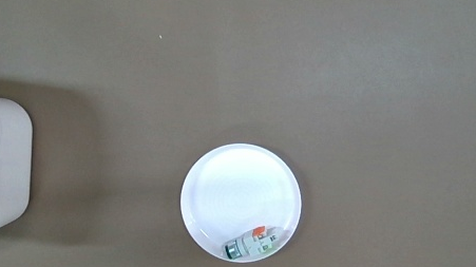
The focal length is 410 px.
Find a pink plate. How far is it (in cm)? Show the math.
Position in the image: (239, 188)
Endpoints: (198, 160), (283, 245)
Size in the image = √((283 − 198)² + (245 − 160)²) = 120 px
True size ≈ 18.4 cm
Depth = focal length × true size ÷ size in the image = 410 × 18.4 ÷ 120 = 62.9 cm
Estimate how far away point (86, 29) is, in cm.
62.3
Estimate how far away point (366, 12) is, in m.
0.60
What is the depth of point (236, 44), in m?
0.62
